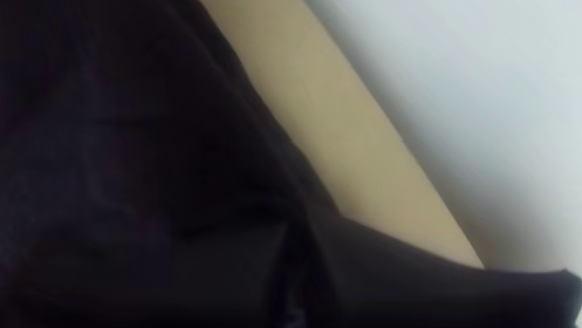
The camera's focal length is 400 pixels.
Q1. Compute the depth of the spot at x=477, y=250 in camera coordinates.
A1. 430 millimeters

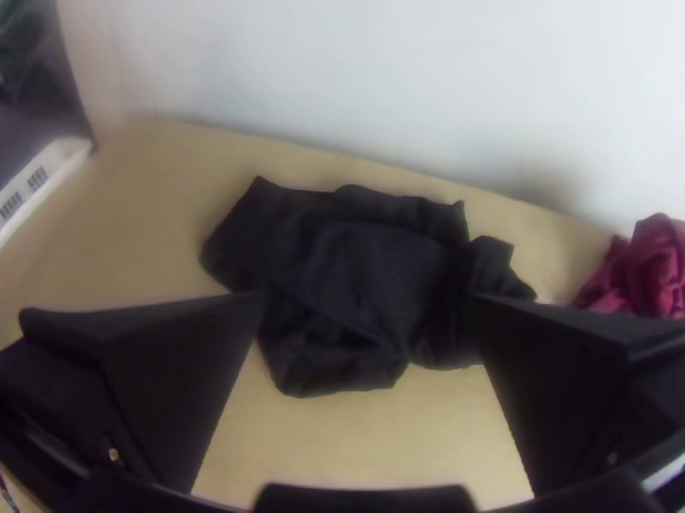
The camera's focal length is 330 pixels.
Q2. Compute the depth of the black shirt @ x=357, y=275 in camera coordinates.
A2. 320 millimeters

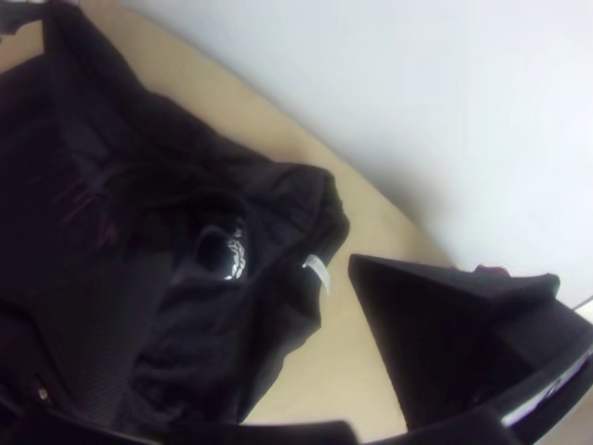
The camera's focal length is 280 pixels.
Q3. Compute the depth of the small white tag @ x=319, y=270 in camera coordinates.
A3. 303 millimeters

